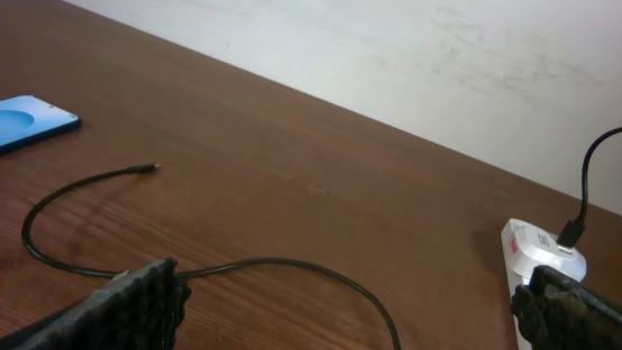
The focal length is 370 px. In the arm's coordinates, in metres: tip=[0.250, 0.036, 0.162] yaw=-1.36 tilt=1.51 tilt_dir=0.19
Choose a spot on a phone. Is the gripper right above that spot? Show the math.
Phone: at (34, 120)
Going straight down, the gripper lands: below the picture
Gap right in the picture ≈ -0.287 m
Gap up in the picture ≈ 0.259 m
Picture right, in the arm's axes = (cos(yaw), sin(yaw)) = (cos(-1.36), sin(-1.36)) = (0.209, -0.978)
Picture up, in the arm's axes = (-sin(yaw), cos(yaw)) = (0.978, 0.209)
Move = gap right × picture right + gap up × picture up = -0.287 × (0.209, -0.978) + 0.259 × (0.978, 0.209) = (0.193, 0.335) m
Target = tip + move = (0.250, 0.036) + (0.193, 0.335) = (0.443, 0.371) m
Distance to move = √(0.193² + 0.335²) = 0.387 m
Lined up (within 0.02 m)? 0.387 ≥ 0.02, so no
